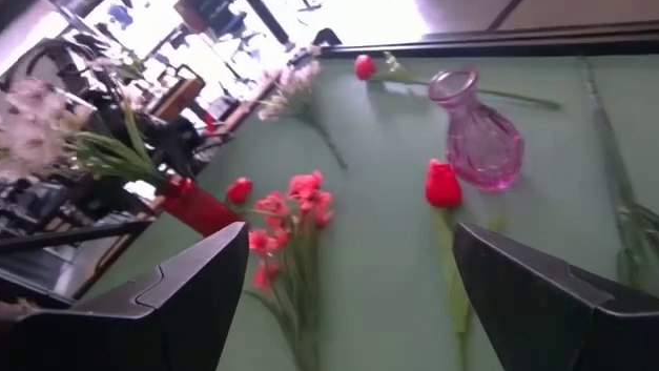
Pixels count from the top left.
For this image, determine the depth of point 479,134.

25.2 cm.

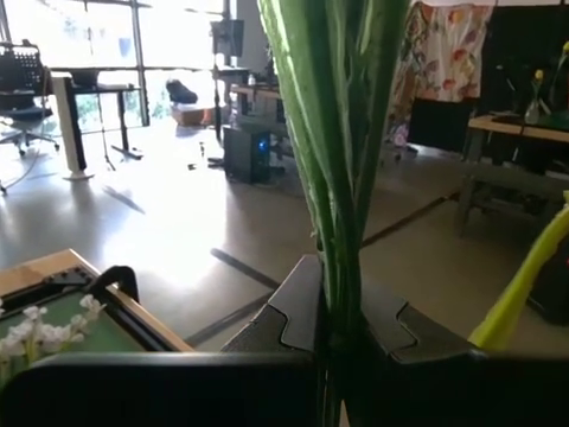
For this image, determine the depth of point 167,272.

226.4 cm.

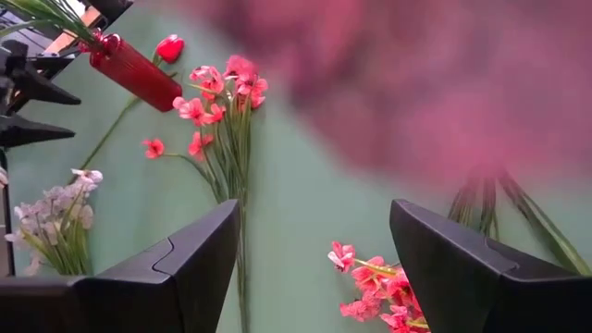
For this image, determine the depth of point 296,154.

34.1 cm.

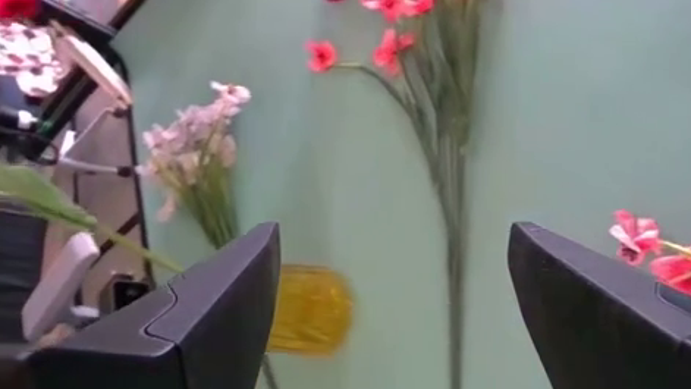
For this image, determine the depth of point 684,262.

23.4 cm.

